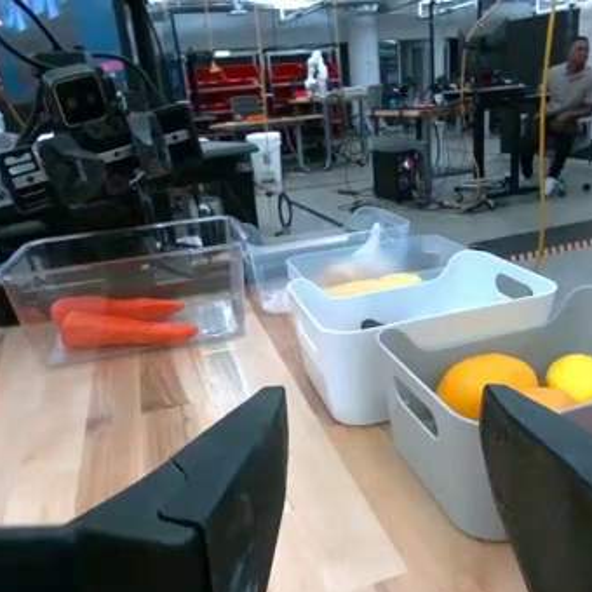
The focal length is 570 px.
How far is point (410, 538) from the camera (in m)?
0.31
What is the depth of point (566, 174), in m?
5.95
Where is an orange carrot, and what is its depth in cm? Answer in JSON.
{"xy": [89, 329], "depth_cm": 57.1}
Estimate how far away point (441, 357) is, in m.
0.41
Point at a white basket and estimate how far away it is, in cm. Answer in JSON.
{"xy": [481, 277], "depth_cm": 53.3}
